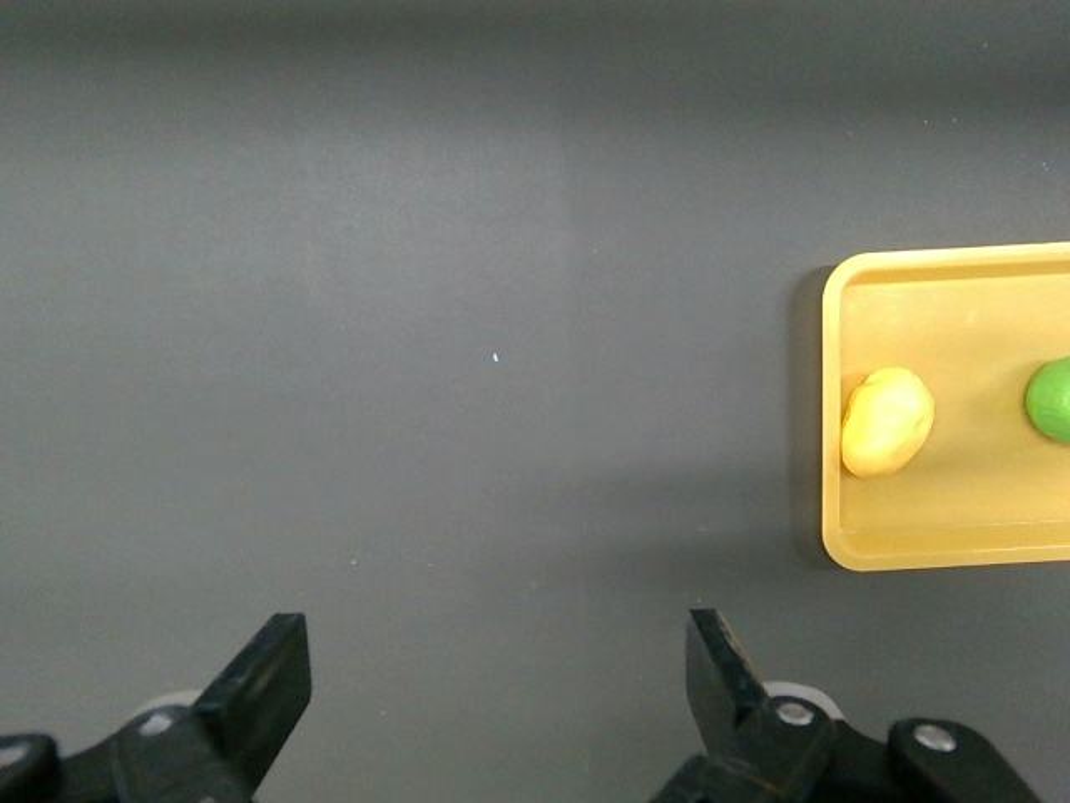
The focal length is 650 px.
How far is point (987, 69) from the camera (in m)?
0.522
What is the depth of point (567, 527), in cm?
56.9
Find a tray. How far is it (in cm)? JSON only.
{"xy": [972, 318], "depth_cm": 54.4}
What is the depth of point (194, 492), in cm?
56.6
